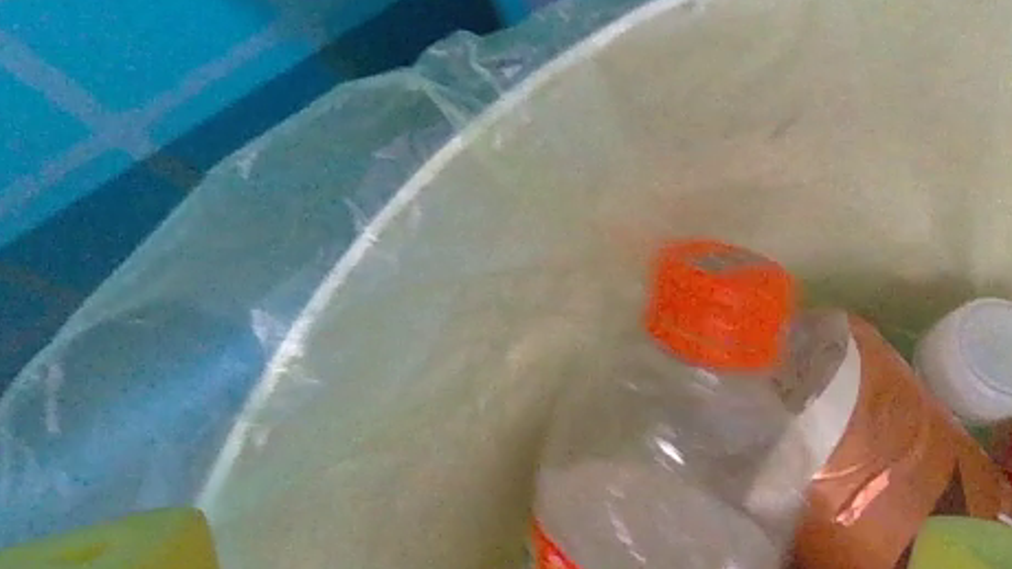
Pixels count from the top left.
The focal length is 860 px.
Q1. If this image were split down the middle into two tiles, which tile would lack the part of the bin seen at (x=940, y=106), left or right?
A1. left

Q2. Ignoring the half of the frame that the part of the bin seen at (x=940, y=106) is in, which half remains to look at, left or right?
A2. left

